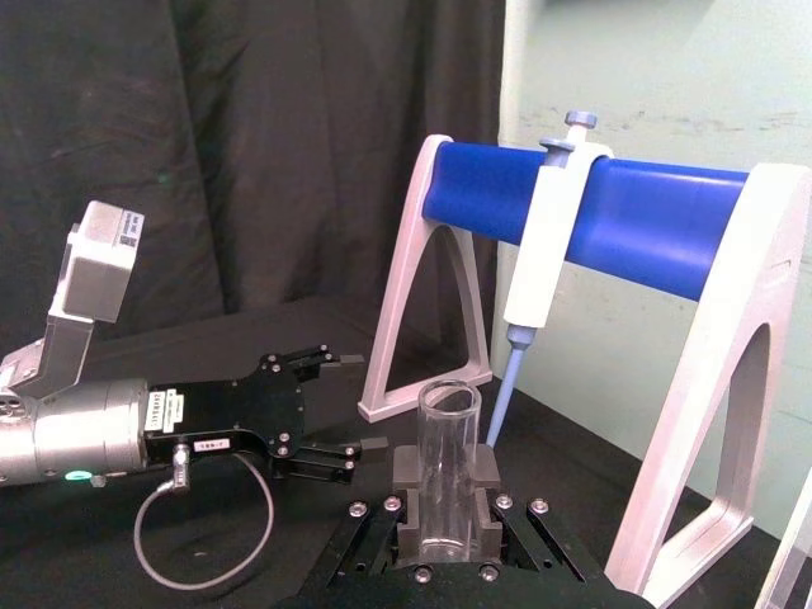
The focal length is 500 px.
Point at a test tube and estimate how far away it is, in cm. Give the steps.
Location: (449, 402)
Opposite edges: (419, 470), (474, 471)
Size in pixels = sqrt((474 - 419)^2 + (471 - 470)^2) = 55 px
Physical size: about 1.6 cm
Depth = focal length * physical size / size in pixels = 500 * 1.6 / 55 = 14.5 cm
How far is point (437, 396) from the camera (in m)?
0.144
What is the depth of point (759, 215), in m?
0.235
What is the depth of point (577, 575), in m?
0.118
